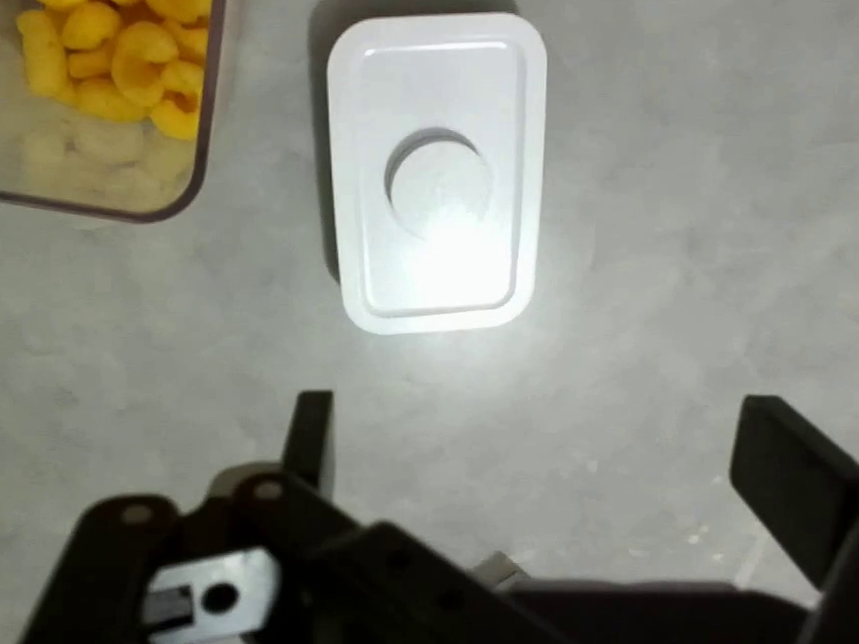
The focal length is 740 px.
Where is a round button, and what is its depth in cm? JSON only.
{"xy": [439, 184], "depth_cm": 40.3}
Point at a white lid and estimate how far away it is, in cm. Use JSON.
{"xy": [435, 83], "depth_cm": 38.0}
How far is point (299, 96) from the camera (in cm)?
37.8
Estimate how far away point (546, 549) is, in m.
0.527
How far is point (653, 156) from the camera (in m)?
0.410
